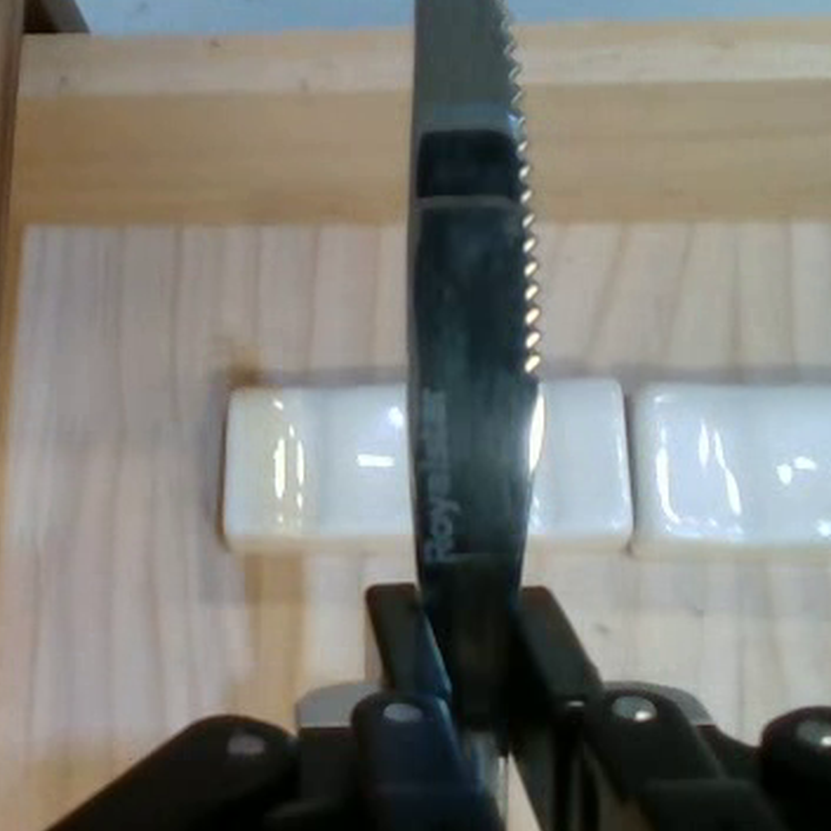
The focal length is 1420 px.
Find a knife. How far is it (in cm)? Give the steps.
Position in the image: (471, 328)
Endpoints: (410, 304), (533, 304)
Size in pixels = 533 − 410 = 123 px
Physical size ≈ 1.4 cm
Distance from the camera = focal length × physical size ÷ size in pixels = 1420 × 1.4 ÷ 123 = 16.2 cm
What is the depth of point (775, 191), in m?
0.37
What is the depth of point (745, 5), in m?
0.43
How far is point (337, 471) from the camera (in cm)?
37.6
